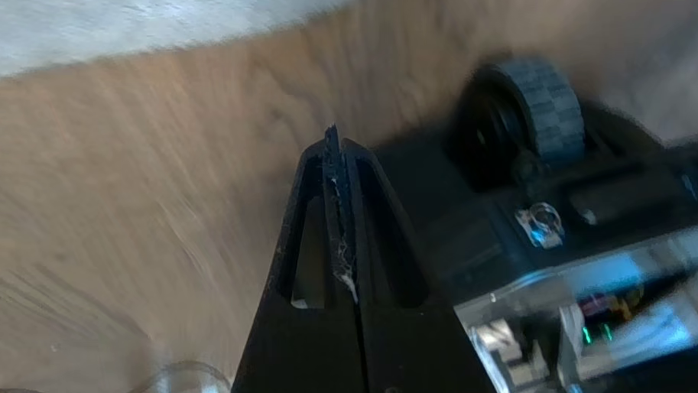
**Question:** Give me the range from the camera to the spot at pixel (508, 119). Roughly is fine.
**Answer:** Around 50 cm.

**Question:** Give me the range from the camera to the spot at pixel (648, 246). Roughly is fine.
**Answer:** Around 41 cm.

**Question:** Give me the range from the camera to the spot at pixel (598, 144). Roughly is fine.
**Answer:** Around 50 cm.

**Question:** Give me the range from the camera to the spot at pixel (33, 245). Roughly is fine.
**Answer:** Around 56 cm.

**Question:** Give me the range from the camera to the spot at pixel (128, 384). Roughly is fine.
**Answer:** Around 100 cm.

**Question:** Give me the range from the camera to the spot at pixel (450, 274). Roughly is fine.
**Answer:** Around 41 cm.

